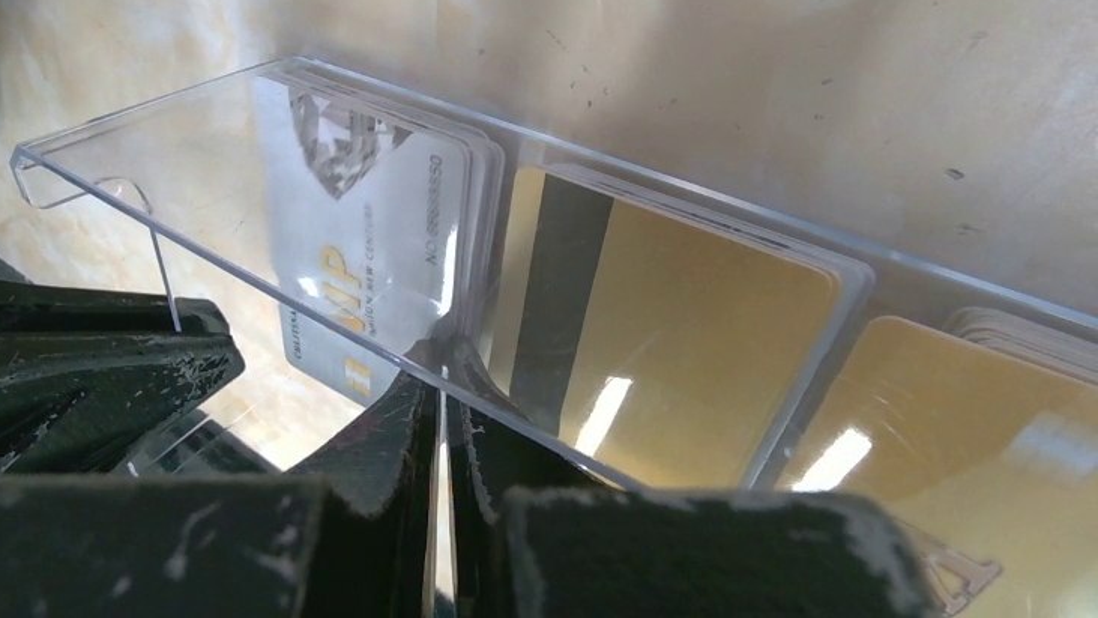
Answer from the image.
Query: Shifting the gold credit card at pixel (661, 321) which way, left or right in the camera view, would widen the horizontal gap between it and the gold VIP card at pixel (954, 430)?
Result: Left
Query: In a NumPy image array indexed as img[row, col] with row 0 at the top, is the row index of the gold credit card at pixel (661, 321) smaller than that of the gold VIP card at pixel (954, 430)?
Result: Yes
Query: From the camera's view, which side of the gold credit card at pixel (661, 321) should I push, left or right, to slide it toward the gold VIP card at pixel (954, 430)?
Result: Left
